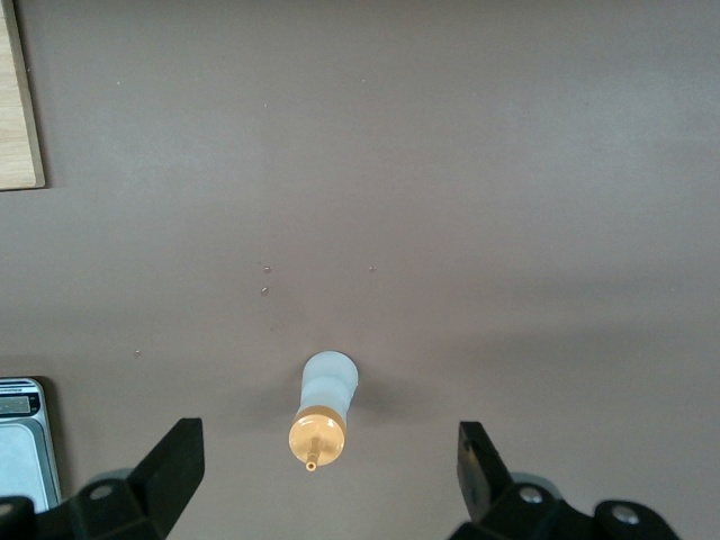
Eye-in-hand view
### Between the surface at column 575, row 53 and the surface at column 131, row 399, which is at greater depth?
the surface at column 131, row 399

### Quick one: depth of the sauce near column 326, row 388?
around 0.470m

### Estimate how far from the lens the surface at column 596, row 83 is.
around 0.505m

